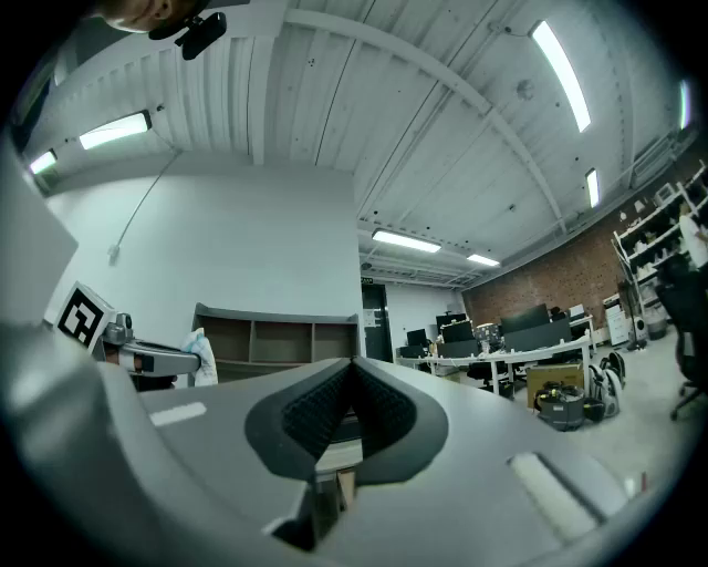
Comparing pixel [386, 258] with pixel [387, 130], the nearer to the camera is pixel [387, 130].
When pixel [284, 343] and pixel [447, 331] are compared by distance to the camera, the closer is pixel [284, 343].
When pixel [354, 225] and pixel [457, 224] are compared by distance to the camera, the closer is pixel [354, 225].
